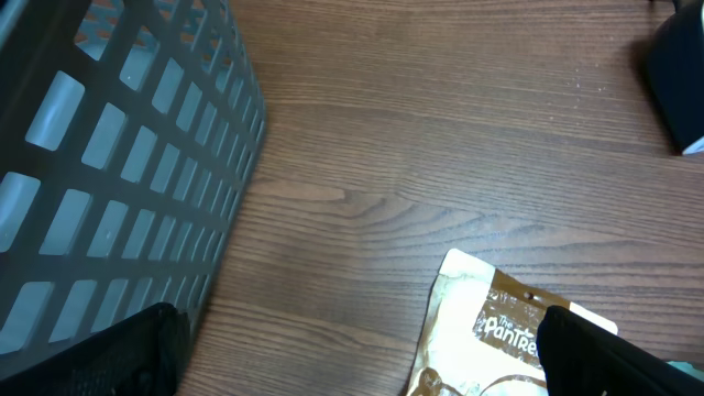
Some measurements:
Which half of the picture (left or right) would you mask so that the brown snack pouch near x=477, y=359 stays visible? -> Left.
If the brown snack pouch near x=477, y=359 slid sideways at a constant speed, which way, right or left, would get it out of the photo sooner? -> Right.
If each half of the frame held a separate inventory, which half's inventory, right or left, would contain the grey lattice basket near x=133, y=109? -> Left.
